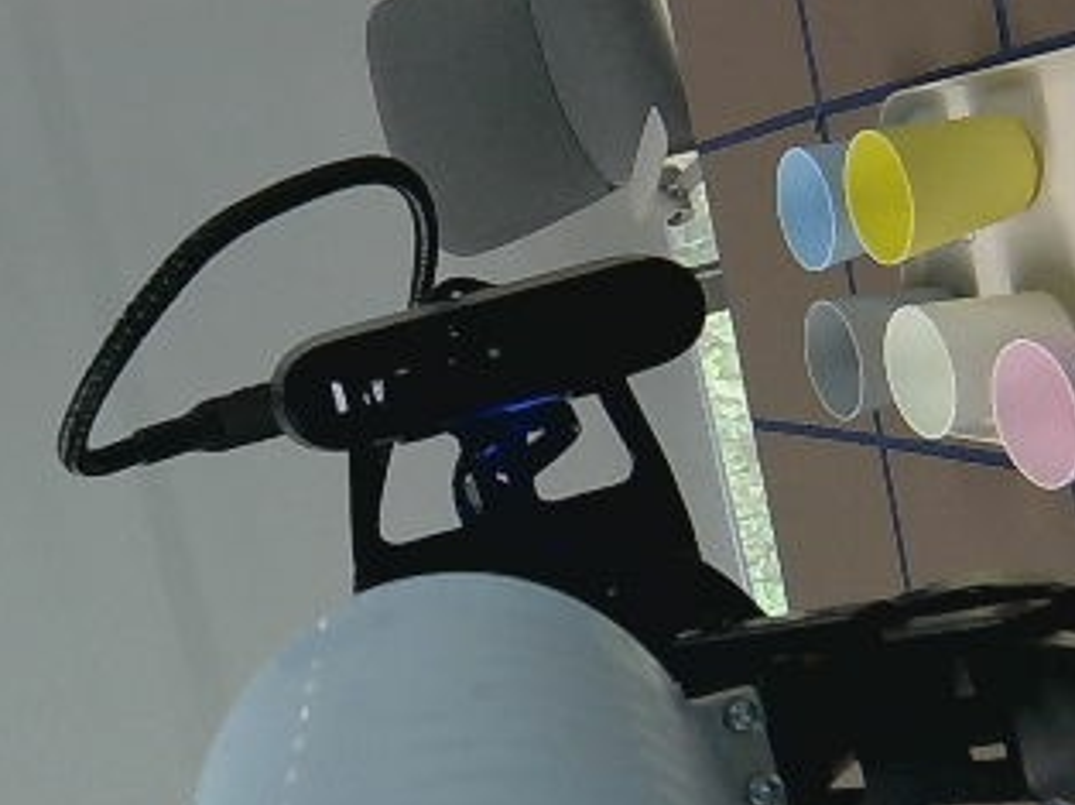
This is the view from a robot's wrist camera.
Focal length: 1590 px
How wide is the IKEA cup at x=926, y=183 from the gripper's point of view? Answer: 6.4 centimeters or so.
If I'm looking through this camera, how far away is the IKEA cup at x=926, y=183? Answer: 87.4 centimeters, roughly.
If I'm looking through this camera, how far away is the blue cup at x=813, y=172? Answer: The blue cup at x=813, y=172 sits about 96.6 centimeters away.
